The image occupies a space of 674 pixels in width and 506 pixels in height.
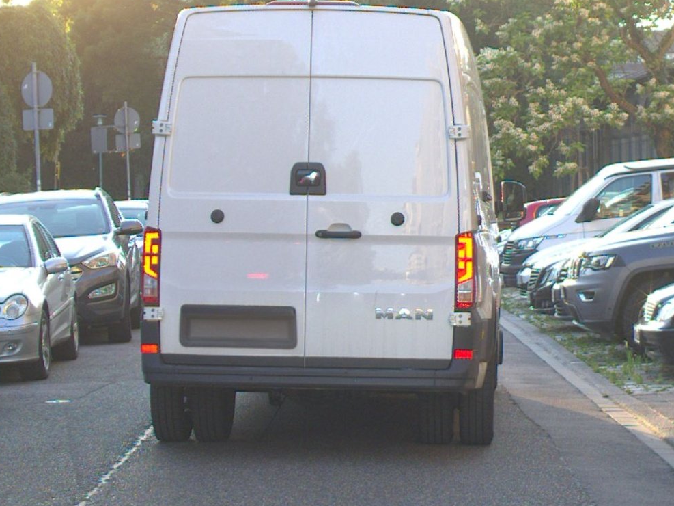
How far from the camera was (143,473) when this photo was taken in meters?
12.8

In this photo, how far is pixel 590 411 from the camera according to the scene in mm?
17053

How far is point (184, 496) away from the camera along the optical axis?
1183 centimetres

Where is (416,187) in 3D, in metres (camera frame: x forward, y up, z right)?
(12.96, 0.36, 0.44)

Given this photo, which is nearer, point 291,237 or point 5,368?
point 291,237

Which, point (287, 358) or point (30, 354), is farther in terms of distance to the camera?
point (30, 354)

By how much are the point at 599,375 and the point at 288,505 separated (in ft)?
32.1

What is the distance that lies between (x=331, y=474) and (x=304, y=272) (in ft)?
3.70

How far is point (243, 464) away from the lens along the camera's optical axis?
1319cm

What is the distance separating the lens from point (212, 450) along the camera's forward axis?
549 inches

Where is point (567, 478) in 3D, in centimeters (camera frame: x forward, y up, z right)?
(1278, -122, 126)

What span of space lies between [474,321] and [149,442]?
2.54 meters

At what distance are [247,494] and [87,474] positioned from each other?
131cm

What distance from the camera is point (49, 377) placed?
65.3 ft

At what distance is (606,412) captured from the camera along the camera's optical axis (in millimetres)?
16954

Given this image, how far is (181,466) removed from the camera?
43.0 ft

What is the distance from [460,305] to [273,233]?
111cm

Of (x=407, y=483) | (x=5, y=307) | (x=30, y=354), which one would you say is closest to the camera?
(x=407, y=483)

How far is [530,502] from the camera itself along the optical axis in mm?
11724

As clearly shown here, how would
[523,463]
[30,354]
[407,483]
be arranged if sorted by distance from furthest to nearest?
[30,354], [523,463], [407,483]

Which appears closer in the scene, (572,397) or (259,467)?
(259,467)

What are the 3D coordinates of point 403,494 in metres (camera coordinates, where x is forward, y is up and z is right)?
(11.94, -1.22, 0.34)

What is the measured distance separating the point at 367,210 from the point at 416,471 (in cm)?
145
